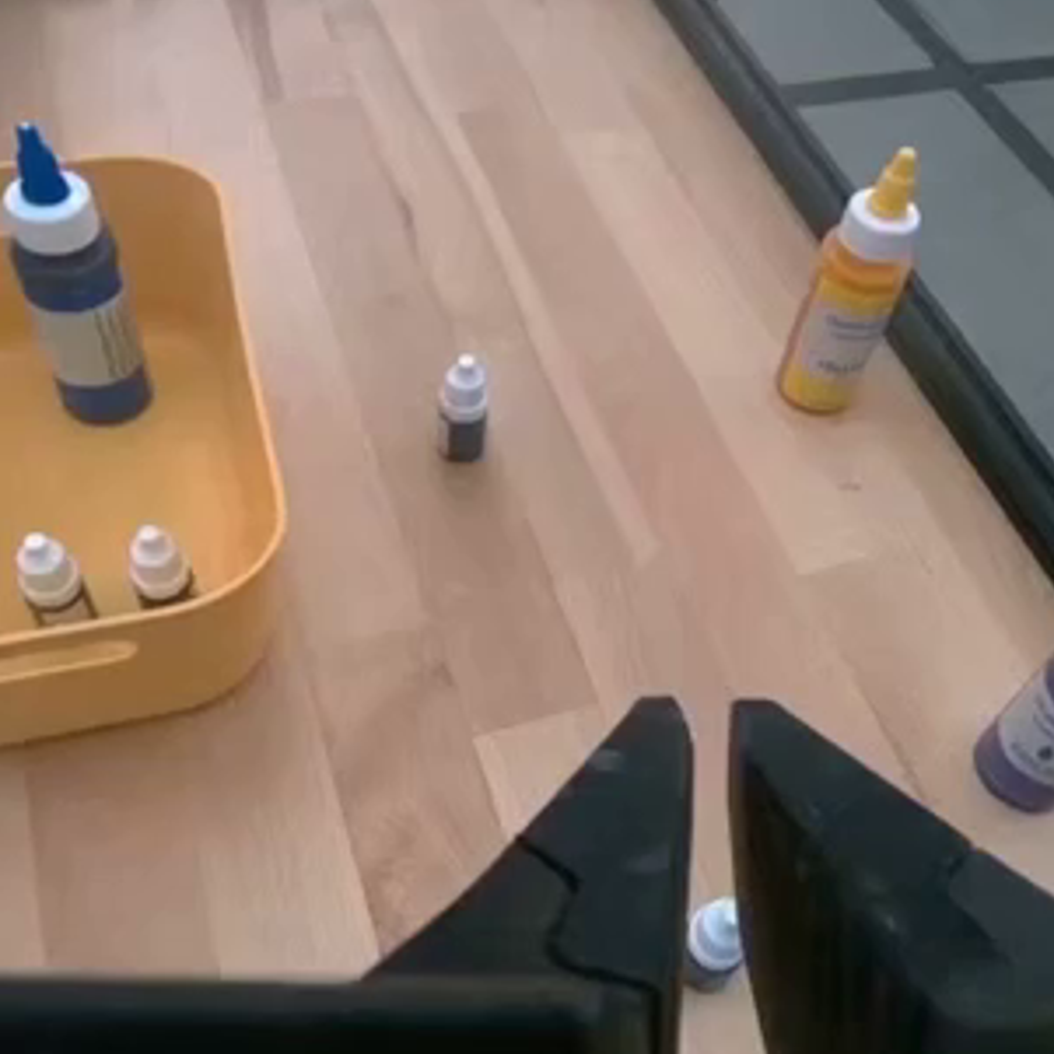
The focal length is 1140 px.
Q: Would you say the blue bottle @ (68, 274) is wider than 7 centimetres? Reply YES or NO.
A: NO
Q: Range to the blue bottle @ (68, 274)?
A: 384 millimetres
